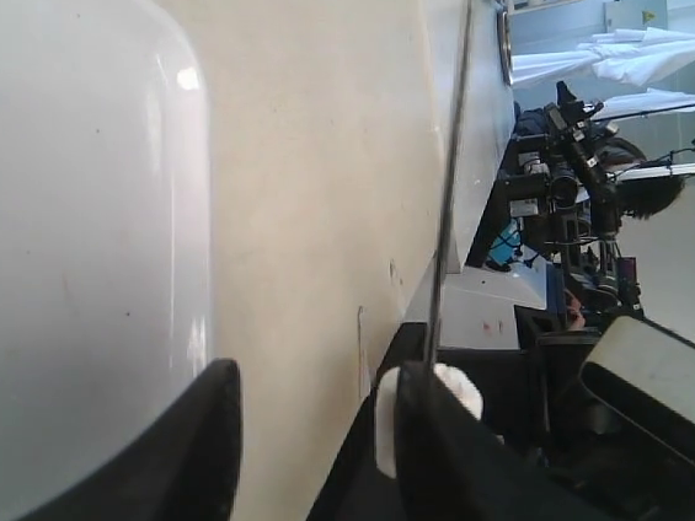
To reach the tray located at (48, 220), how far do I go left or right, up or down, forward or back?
left 8.4 centimetres, up 1.2 centimetres, forward 7.8 centimetres
